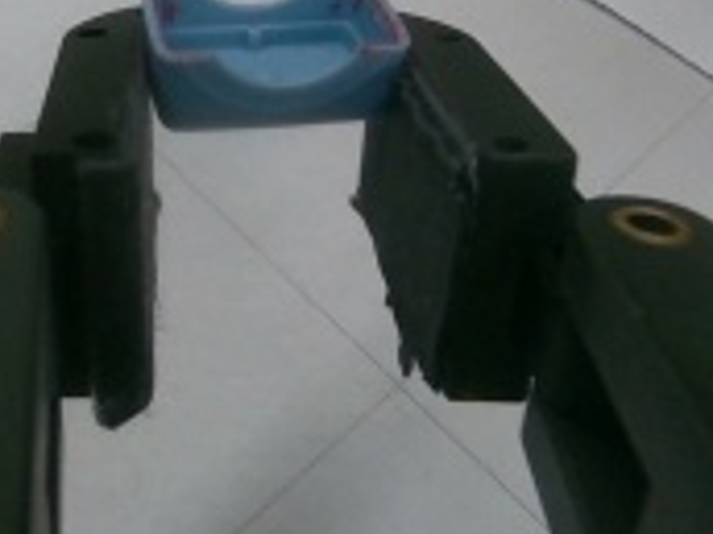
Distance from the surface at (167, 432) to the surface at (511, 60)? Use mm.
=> roughly 111 mm
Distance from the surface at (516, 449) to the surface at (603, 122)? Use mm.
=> roughly 75 mm
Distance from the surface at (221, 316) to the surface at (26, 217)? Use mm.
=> roughly 92 mm
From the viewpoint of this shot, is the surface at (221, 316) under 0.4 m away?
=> yes
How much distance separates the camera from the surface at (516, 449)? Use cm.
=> roughly 16.0 cm
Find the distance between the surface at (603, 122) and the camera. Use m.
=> roughly 0.197 m
